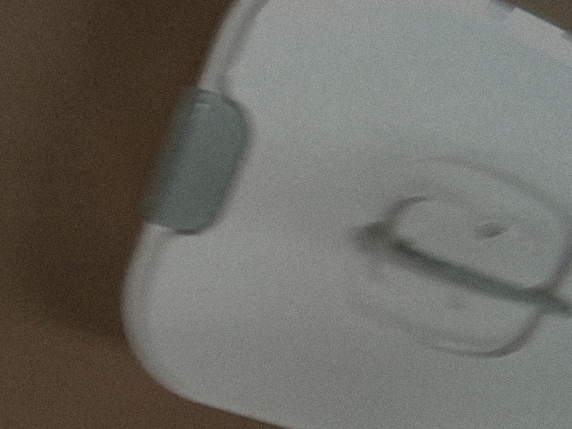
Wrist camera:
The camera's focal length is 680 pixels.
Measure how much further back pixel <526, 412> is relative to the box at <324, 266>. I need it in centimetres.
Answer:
Approx. 5.5 centimetres.
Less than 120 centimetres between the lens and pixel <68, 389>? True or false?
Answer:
True.
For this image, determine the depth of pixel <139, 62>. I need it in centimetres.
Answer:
Approx. 44.3 centimetres.
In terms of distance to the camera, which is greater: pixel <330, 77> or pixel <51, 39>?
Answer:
Pixel <51, 39>.
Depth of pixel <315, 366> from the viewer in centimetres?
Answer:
Approx. 36.3 centimetres.
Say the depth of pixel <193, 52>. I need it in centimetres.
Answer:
Approx. 45.2 centimetres.
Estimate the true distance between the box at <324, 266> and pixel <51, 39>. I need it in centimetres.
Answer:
Approx. 22.8 centimetres.
